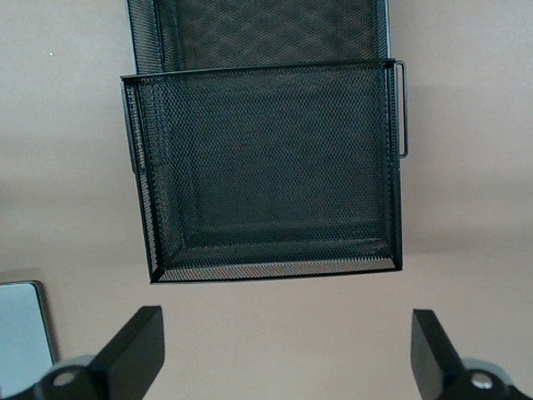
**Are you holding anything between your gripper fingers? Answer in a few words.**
No, nothing is held.

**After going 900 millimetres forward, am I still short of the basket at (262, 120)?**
No.

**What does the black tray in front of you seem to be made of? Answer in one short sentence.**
It seems to be made of metal mesh.

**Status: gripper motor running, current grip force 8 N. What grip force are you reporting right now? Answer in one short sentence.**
The current grip force is 8 N.

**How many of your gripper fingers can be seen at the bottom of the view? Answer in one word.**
Two

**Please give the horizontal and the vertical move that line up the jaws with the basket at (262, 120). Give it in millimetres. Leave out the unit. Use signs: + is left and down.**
[+56, -73]

